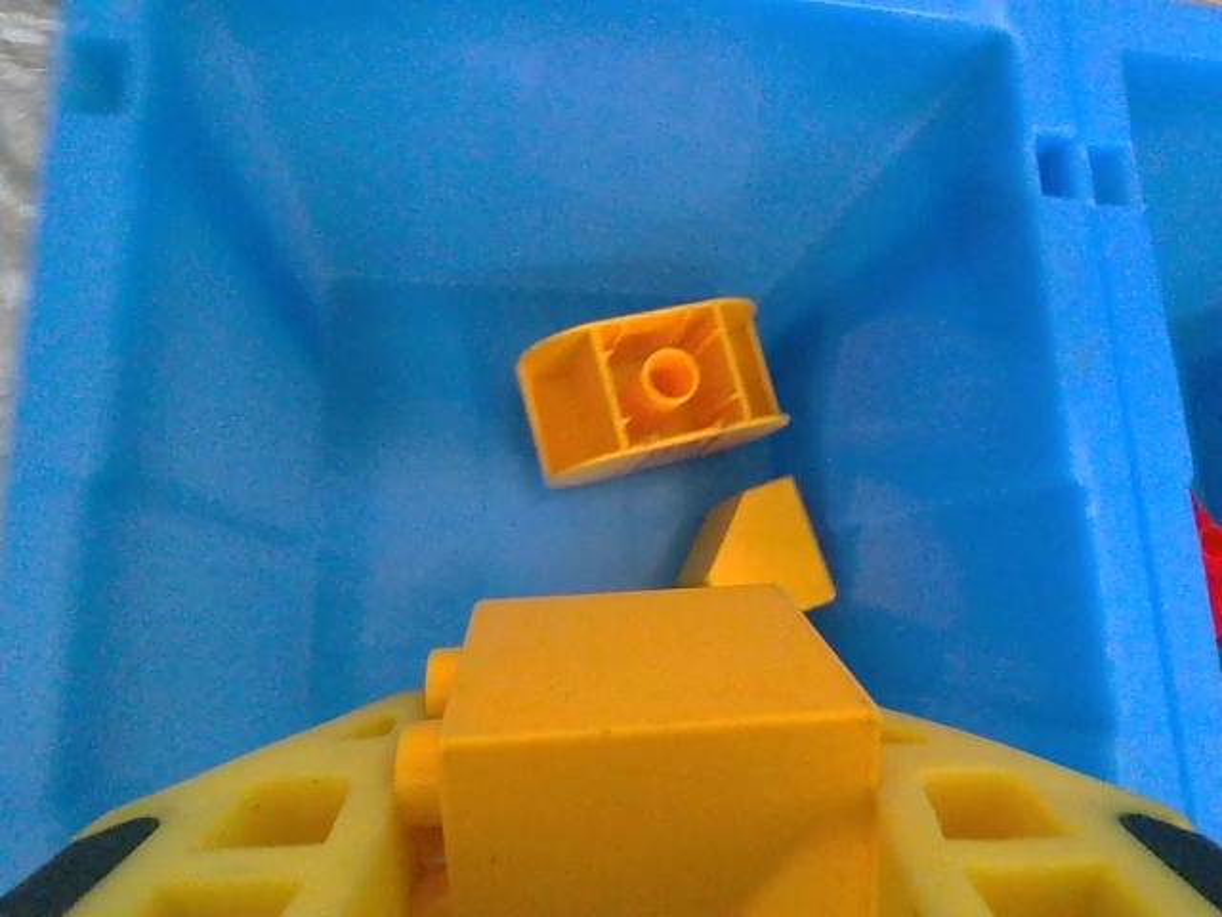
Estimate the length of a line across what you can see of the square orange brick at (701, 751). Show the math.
Real size ≈ 3.6 cm
Endpoints: (440, 751), (879, 751)
Size in pixels = 879 − 440 = 439 px
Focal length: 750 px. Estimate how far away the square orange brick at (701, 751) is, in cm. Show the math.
Distance = focal length × real size / size in pixels = 750 × 3.6 / 439 = 6.2 cm
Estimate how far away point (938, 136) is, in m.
0.142
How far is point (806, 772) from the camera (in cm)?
6.2
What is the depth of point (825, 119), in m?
0.147
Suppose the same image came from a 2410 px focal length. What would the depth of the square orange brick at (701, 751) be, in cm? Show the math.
Distance = focal length × real size / size in pixels = 2410 × 3.6 / 439 = 19.8 cm
